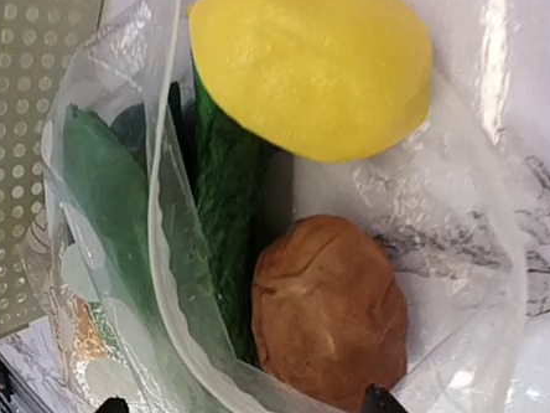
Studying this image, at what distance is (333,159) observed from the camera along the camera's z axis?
0.134 meters

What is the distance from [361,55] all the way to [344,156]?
34mm

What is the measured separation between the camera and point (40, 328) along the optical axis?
400mm

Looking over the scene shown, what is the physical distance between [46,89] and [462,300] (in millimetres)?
260

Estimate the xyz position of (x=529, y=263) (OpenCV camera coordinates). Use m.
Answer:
(0.098, 0.022, 0.143)

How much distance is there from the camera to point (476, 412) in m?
0.161

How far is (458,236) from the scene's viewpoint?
6.23 inches

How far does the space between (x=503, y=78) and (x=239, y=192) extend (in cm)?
11.1

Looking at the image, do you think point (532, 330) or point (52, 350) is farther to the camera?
point (52, 350)

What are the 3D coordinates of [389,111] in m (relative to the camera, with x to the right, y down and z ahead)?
(0.034, -0.028, 0.121)

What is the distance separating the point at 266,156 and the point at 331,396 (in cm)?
10.0

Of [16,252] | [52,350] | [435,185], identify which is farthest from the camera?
[52,350]

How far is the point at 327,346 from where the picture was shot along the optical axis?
0.456 ft

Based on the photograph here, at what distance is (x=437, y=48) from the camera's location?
0.490 feet

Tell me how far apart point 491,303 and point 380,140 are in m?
0.083

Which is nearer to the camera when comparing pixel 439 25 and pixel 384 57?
pixel 384 57

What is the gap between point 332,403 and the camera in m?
0.140

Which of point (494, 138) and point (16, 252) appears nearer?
point (494, 138)

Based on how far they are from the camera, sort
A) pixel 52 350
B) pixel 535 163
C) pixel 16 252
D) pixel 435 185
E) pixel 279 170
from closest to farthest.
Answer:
pixel 535 163
pixel 435 185
pixel 279 170
pixel 16 252
pixel 52 350

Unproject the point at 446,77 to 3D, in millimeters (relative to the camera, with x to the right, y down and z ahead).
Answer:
(66, -49, 150)

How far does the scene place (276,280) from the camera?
0.488ft

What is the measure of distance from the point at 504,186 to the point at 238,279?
0.359ft

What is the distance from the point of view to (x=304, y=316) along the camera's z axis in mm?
142
